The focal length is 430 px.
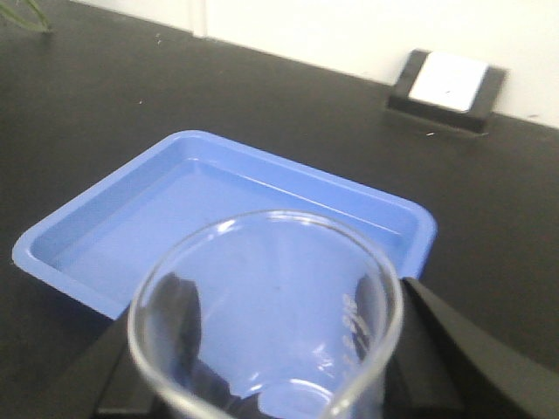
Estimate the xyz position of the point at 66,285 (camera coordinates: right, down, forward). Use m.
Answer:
(-0.170, 0.073, 0.347)

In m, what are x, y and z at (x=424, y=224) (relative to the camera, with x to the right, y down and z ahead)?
(0.144, 0.030, 0.425)

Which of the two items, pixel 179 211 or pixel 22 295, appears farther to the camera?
pixel 179 211

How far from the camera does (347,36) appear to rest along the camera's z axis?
74.7cm

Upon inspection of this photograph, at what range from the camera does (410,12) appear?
0.68 metres

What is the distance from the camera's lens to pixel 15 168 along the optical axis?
0.51m

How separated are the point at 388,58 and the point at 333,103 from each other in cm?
14.0

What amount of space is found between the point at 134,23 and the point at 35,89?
332mm

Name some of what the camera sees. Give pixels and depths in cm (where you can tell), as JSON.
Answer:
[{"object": "blue plastic tray", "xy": [175, 217], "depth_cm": 45.2}, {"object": "beaker", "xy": [267, 314]}]

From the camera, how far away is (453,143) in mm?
608

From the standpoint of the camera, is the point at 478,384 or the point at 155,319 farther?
the point at 155,319

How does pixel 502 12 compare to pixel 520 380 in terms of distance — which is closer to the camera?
pixel 520 380

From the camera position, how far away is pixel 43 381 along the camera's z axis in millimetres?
312

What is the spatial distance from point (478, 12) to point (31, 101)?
0.67 meters

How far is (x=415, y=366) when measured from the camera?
82 millimetres

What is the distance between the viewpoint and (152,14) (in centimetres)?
93.5

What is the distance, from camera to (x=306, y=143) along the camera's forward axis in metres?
0.58

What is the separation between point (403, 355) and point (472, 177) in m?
0.51
